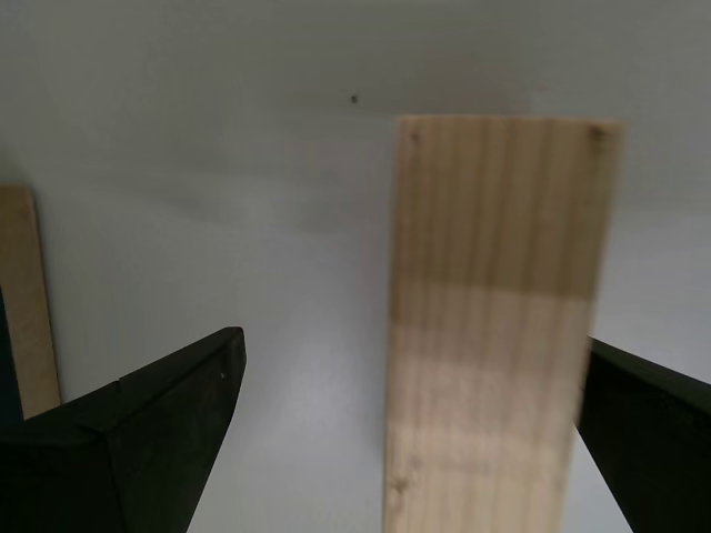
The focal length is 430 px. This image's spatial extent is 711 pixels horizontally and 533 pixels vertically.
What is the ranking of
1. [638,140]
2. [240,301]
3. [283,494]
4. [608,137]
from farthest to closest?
[283,494] → [240,301] → [638,140] → [608,137]

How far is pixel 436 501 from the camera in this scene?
0.09m

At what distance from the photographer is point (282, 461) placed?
0.17 m

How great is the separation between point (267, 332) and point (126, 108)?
3.35 inches

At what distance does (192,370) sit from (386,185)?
79mm

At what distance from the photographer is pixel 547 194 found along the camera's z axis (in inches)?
2.74

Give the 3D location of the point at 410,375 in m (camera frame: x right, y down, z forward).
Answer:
(0.009, 0.020, 0.082)

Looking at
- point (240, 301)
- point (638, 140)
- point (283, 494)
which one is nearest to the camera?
point (638, 140)

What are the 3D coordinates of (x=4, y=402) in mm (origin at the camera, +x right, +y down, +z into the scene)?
(-117, 43, 138)

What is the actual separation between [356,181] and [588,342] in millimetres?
82

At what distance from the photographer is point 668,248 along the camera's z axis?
129 mm

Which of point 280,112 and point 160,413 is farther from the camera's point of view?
point 280,112

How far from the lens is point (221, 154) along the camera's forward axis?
0.14m

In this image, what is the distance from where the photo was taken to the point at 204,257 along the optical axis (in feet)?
0.48

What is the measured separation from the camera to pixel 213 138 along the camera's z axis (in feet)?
0.44

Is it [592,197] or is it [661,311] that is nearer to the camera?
[592,197]

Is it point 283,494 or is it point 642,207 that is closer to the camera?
point 642,207

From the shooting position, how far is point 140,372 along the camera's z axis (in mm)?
78

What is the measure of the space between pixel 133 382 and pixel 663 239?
14.3 centimetres

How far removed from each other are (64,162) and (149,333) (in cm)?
6.4

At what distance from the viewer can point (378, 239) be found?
0.450 feet

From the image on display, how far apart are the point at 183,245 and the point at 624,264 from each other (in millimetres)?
141

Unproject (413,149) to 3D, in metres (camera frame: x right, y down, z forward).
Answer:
(0.008, -0.020, 0.071)
